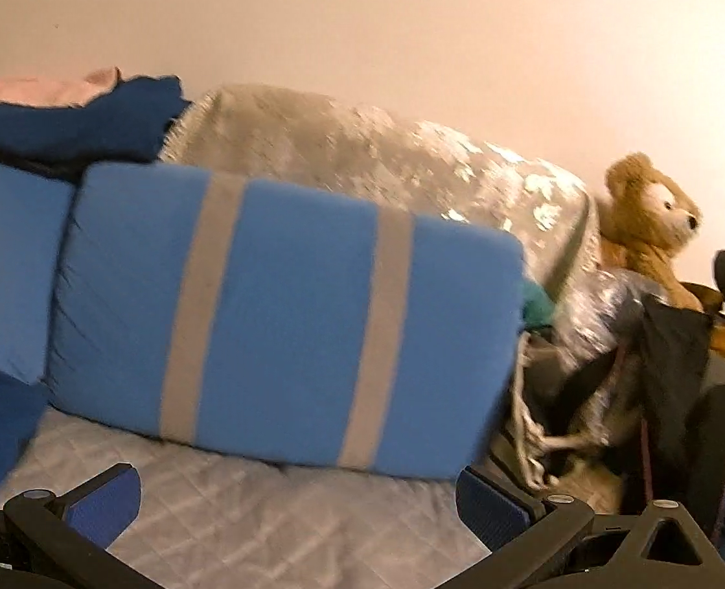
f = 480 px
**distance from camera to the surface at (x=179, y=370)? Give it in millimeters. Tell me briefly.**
Depth: 505 mm.

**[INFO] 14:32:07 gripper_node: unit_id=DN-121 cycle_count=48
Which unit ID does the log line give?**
The unit ID in the log line is DN-121.

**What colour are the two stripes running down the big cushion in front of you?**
The two stripes are greyish beige.

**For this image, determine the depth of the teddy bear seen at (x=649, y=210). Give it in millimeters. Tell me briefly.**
Close to 756 mm.

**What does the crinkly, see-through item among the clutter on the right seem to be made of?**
Clear plastic

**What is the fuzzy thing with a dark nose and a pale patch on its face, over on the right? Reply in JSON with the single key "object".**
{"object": "teddy bear"}

